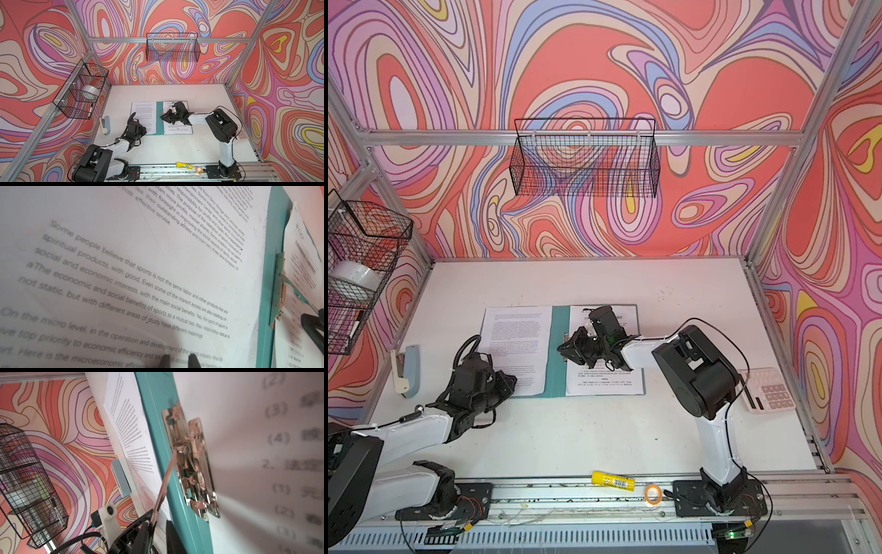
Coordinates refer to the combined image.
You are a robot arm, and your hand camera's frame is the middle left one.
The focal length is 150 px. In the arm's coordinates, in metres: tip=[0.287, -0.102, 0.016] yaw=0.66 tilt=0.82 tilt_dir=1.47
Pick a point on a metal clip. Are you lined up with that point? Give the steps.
Metal clip: at (279, 287)
Going straight down, the gripper lands at: (169, 362)
Gap right in the image ~ 0.168 m
Gap up in the image ~ 0.050 m
Image right, in the arm's axes = (cos(yaw), sin(yaw)) = (cos(0.66), sin(0.66)) = (0.790, 0.613)
Image up, in the arm's axes = (-sin(yaw), cos(yaw)) = (-0.613, 0.790)
Move = gap right * image right + gap up * image up = 0.168 * (0.790, 0.613) + 0.050 * (-0.613, 0.790) = (0.102, 0.142) m
Target = tip + move = (0.287, -0.102) + (0.102, 0.142) = (0.389, 0.040) m
Distance to move = sqrt(0.102**2 + 0.142**2) = 0.175 m
Lined up (within 0.02 m)? 0.175 >= 0.02, so no
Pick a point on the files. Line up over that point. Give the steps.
Files: at (123, 252)
Going straight down, the gripper lands at: (169, 362)
Gap right in the image ~ -0.032 m
Gap up in the image ~ 0.064 m
Image right, in the arm's axes = (cos(yaw), sin(yaw)) = (cos(0.66), sin(0.66)) = (0.790, 0.613)
Image up, in the arm's axes = (-sin(yaw), cos(yaw)) = (-0.613, 0.790)
Move = gap right * image right + gap up * image up = -0.032 * (0.790, 0.613) + 0.064 * (-0.613, 0.790) = (-0.065, 0.031) m
Target = tip + move = (0.287, -0.102) + (-0.065, 0.031) = (0.222, -0.071) m
Distance to move = sqrt((-0.065)**2 + 0.031**2) = 0.072 m
Lined up already (within 0.02 m)? 0.072 >= 0.02, so no
